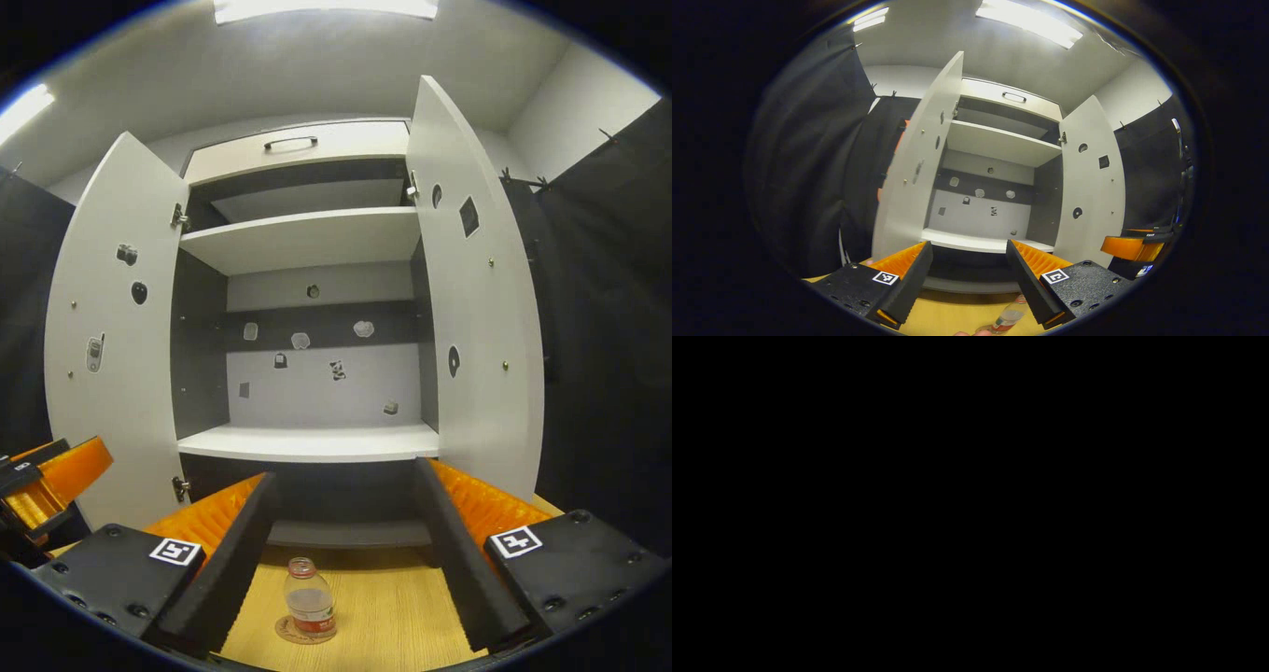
- What depth would a depth sensor at the camera report for the handle at [1014, 97] in centimetres? Round it. Write numbers in words.
- Fifty-four centimetres
- distance camera the point at [1006, 181]
I need it in centimetres. Round it. Write numbers in words.
- Seventy-two centimetres
- Between the point at [1083, 115] and the point at [1033, 219], how much farther out is the latter in centimetres? Round it. Write numbers in words.
- Twenty-six centimetres
- What is the true 3D distance from the handle at [1014, 97] to the point at [1083, 115] in centimetres? Round it. Write numbers in words.
- Twenty-nine centimetres
- The point at [990, 156] and the point at [946, 238]: which one is nearer to the camera?
- The point at [946, 238]
- what is distance of the point at [965, 113] to the camera
I need it in centimetres. Round it. Write numbers in words.
- Sixty-six centimetres
- Tell me the distance from the viewpoint to the point at [909, 112]. I need it in centimetres. Round it. Write numbers in words.
- Ninety centimetres
